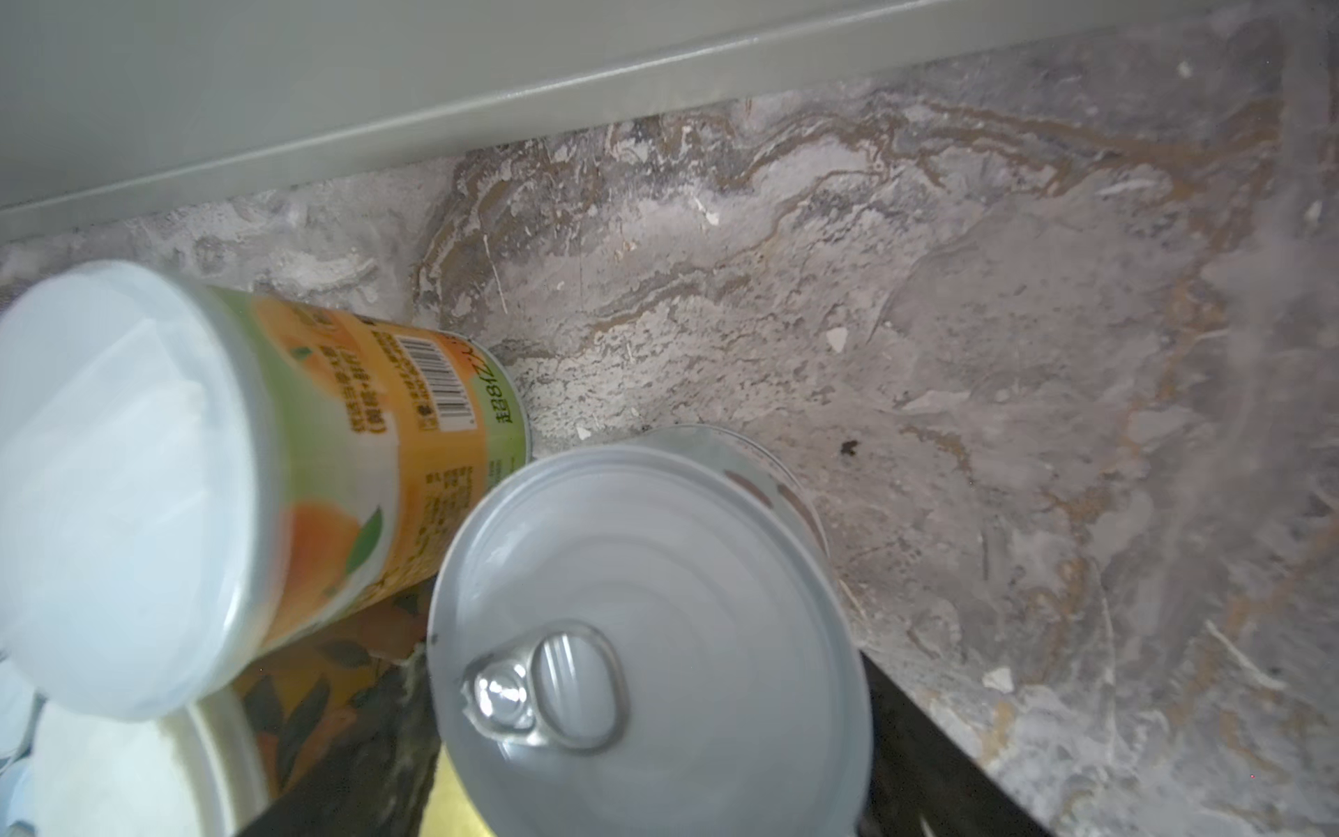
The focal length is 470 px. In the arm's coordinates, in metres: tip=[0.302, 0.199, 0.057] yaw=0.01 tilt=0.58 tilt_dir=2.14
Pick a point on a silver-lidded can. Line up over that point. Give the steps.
Silver-lidded can: at (648, 675)
Where the gripper would land: (631, 676)
Offset right in the picture ≈ 0.008 m
Offset up in the picture ≈ 0.010 m
Picture right, in the arm's axes = (cos(yaw), sin(yaw)) = (cos(0.01), sin(0.01)) = (1.000, 0.010)
Picture up, in the arm's axes = (-sin(yaw), cos(yaw)) = (-0.010, 1.000)
Move = offset right * picture right + offset up * picture up = 0.008 * (1.000, 0.010) + 0.010 * (-0.010, 1.000) = (0.008, 0.010) m
New position = tip + move = (0.302, 0.199) + (0.008, 0.010) = (0.310, 0.209) m
Distance to move = sqrt(0.008^2 + 0.010^2) = 0.013 m
Lined up to begin with (within 0.02 m)? 0.013 < 0.02, so yes
